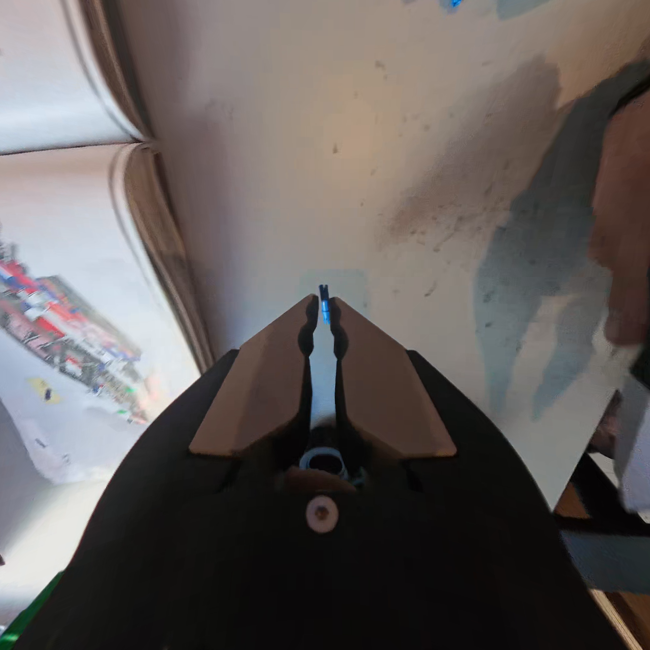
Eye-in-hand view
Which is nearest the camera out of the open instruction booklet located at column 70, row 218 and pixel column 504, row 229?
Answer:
That would be the open instruction booklet located at column 70, row 218.
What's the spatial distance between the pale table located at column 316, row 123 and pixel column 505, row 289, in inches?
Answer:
Roughly 6.0 inches.
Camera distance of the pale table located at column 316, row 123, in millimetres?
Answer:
Looks like 150 millimetres.
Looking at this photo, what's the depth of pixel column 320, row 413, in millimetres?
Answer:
Depth: 220 millimetres.
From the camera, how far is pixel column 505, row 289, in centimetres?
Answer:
Maybe 17.5 centimetres.
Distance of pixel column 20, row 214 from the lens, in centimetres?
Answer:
Close to 14.0 centimetres.
